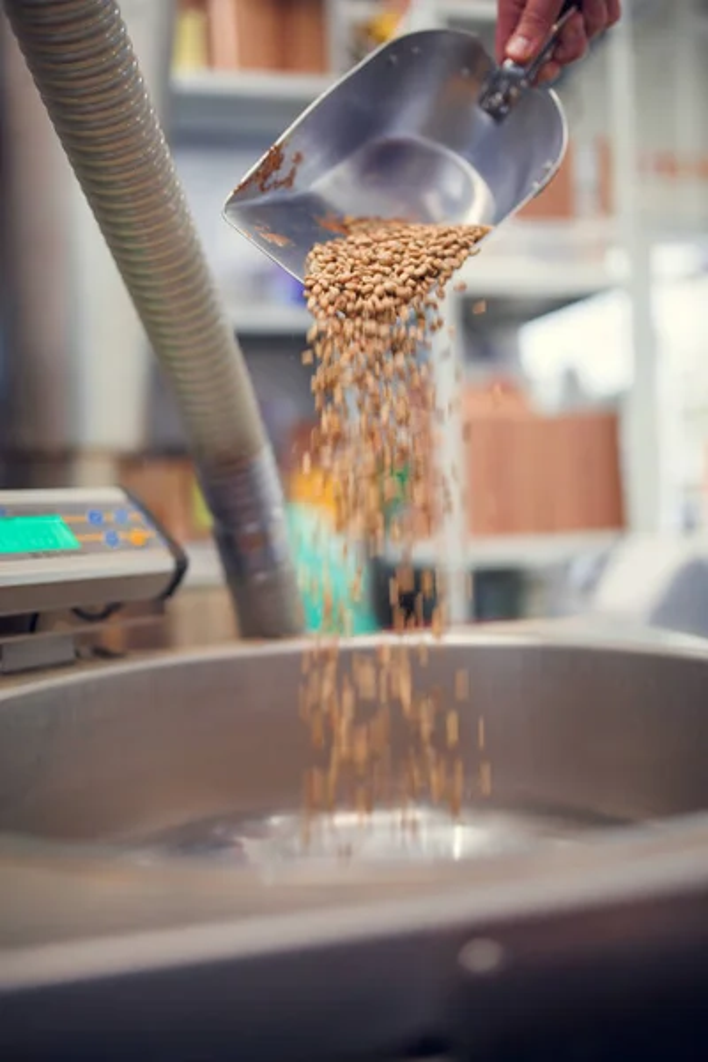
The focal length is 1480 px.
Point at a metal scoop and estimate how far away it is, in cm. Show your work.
Position in the image: (406, 147)
Endpoints: (225, 215), (554, 94)
Size in pixels = √((554 − 225)² + (215 − 94)²) = 351 px
Physical size ≈ 20.0 cm
Depth = focal length × physical size ÷ size in pixels = 1480 × 20.0 ÷ 351 = 84.3 cm
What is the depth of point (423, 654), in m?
0.81
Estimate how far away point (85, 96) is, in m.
0.68
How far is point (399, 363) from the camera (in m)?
0.79
